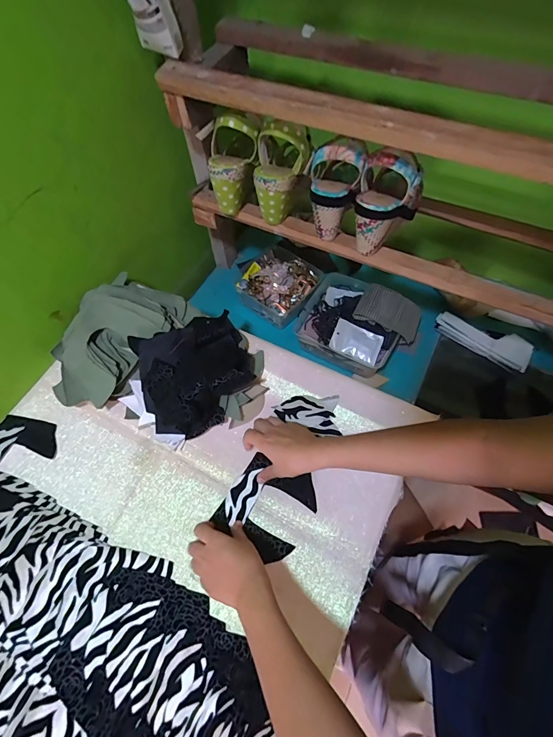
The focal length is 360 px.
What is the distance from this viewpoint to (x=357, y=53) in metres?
0.516

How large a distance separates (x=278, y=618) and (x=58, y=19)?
0.757m

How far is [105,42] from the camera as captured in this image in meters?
0.508

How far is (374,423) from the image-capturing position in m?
0.567

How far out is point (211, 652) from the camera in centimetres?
43.3

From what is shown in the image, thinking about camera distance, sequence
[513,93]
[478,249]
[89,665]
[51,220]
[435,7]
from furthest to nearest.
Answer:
[478,249]
[435,7]
[51,220]
[513,93]
[89,665]

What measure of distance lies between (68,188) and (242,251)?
0.472 meters

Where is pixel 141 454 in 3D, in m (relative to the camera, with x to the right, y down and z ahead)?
(-0.212, 0.136, 0.559)

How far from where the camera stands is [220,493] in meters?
0.527

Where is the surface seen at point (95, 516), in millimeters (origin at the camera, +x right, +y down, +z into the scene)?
(-263, 216, 514)

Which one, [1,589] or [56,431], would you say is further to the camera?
[56,431]

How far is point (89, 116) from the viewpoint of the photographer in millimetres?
550

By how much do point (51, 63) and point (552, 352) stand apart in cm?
101.0

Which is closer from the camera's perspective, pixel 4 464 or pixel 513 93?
pixel 513 93

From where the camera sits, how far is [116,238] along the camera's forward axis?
0.682m

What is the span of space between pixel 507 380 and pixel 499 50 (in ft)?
1.941

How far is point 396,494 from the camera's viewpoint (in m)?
0.532

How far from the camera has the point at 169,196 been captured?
75.2 centimetres

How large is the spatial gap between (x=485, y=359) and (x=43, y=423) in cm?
86.1

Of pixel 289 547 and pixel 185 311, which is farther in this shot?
pixel 185 311

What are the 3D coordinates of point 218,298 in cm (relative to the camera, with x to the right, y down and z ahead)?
(-14.0, -16.7, 86.1)

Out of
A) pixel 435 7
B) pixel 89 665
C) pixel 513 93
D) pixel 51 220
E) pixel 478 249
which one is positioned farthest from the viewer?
pixel 478 249

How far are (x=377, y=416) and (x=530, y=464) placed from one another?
26.8cm
